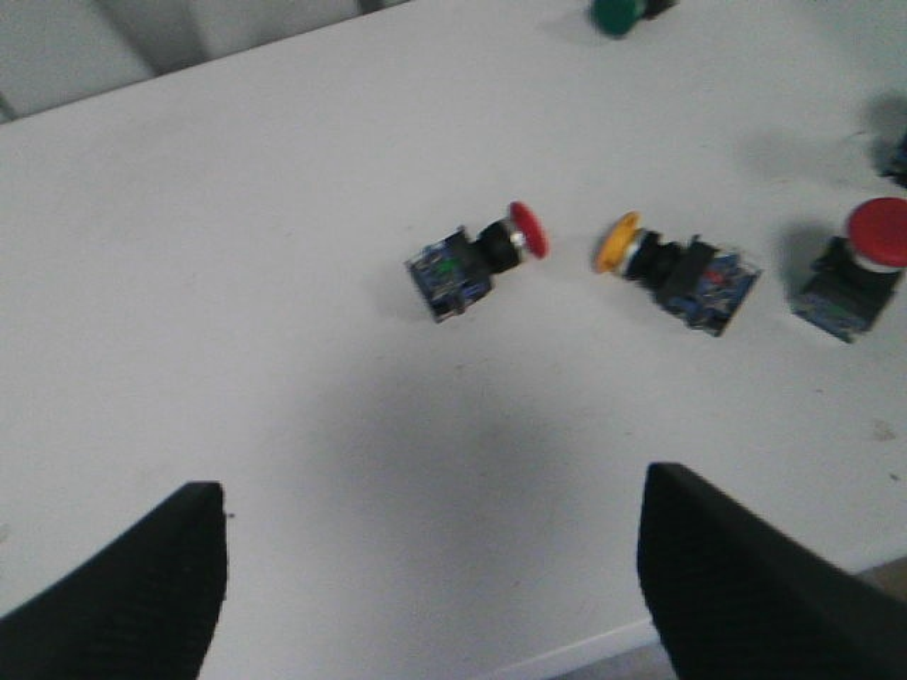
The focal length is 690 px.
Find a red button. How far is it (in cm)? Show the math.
Location: (876, 225)
Edge pixels: (877, 199), (877, 262)
Size in pixels = 262 − 199 = 63 px
Actual size ≈ 2.9 cm
Distance = focal length × actual size ÷ size in pixels = 690 × 2.9 ÷ 63 = 31.8 cm
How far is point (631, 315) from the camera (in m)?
0.388
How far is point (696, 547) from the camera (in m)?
0.091
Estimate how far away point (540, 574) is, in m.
0.331
